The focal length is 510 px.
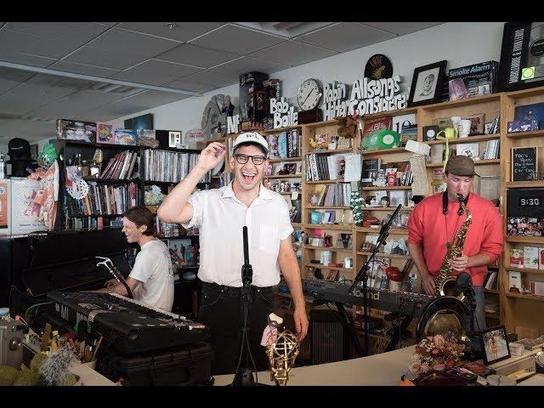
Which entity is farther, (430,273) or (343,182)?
(343,182)

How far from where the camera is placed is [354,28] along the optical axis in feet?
16.4

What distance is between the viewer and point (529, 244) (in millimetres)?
4195

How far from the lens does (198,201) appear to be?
2734 mm

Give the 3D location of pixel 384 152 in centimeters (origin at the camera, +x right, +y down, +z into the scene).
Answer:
(118, -54, 530)

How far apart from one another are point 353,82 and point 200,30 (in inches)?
70.6

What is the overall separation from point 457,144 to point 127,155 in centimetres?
364

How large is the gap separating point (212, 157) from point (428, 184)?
302 centimetres

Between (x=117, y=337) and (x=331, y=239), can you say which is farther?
(x=331, y=239)

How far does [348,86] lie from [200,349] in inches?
174

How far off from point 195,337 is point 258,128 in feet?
15.8

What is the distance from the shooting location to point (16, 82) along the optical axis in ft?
25.2

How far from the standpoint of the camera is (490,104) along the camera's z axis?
449 cm

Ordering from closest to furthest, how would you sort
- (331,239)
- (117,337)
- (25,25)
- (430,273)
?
1. (117,337)
2. (430,273)
3. (25,25)
4. (331,239)

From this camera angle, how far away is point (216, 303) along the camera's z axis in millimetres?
2635

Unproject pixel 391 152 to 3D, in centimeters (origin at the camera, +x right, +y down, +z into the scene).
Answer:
(125, -54, 528)

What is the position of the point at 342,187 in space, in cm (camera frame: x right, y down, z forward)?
(79, -19, 565)

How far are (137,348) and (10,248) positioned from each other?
290 centimetres

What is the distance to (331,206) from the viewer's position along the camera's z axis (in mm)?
5730

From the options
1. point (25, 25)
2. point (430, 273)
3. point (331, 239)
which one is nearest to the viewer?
point (430, 273)

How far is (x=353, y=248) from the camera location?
17.9ft

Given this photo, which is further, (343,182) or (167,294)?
(343,182)

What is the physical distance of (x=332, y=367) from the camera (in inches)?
91.0
